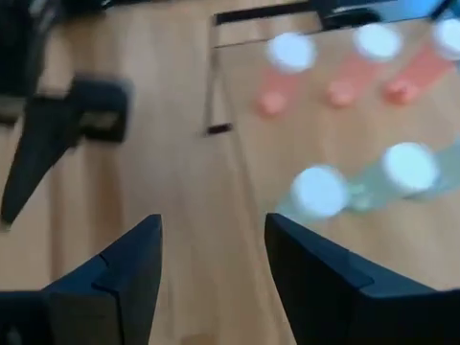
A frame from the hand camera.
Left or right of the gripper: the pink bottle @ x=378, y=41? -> right
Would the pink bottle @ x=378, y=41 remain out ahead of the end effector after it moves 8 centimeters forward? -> Yes.
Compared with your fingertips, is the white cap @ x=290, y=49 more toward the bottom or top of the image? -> Top.
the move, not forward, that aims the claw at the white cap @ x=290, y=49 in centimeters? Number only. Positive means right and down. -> 5.1, -6.0
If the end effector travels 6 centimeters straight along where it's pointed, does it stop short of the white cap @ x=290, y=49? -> Yes.
